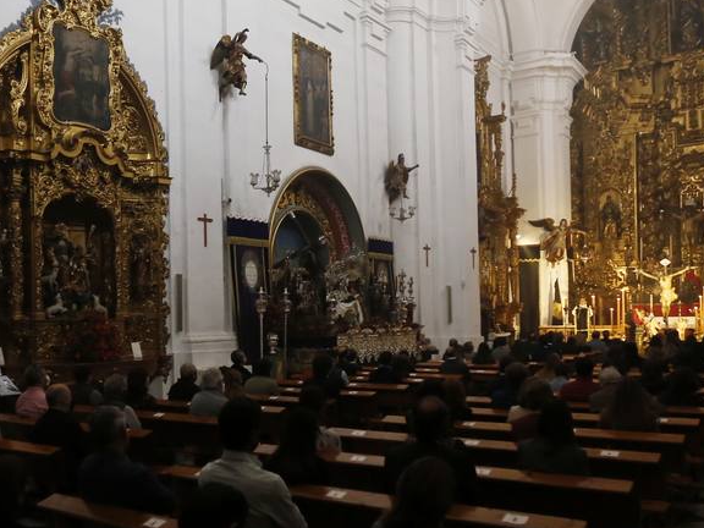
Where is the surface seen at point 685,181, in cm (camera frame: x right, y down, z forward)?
(904, -218, 2450)

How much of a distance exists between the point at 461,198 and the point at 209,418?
13.3m

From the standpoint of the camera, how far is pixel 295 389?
876 cm

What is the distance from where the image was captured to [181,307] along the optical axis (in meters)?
11.4

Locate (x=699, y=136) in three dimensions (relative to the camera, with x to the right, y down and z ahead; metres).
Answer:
(9.38, -3.40, 24.50)

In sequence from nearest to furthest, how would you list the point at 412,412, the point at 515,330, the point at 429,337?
1. the point at 412,412
2. the point at 429,337
3. the point at 515,330

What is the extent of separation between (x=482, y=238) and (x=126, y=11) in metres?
12.7

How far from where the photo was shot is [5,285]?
30.3ft

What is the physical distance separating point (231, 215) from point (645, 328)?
14742mm

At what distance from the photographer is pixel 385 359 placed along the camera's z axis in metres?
11.2

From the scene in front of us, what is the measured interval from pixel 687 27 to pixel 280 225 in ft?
53.0

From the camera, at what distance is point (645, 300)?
80.7 feet

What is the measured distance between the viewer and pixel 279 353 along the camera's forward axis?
1217 cm

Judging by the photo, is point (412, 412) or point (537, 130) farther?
point (537, 130)

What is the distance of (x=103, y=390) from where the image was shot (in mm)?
6658

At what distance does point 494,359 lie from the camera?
11.7 m

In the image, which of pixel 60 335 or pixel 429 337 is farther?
pixel 429 337

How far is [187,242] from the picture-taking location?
460 inches

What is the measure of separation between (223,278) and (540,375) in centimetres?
580

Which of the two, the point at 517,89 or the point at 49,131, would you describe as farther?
the point at 517,89

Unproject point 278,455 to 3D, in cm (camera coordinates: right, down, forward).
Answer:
(-38, 97, 421)

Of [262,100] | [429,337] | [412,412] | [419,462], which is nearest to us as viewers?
[419,462]

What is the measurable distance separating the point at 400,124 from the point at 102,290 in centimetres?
878
